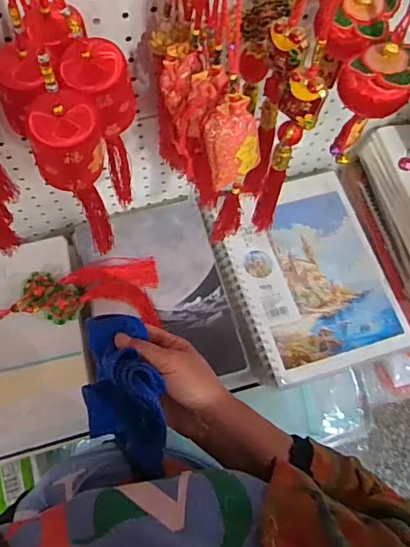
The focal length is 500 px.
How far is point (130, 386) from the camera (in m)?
0.426
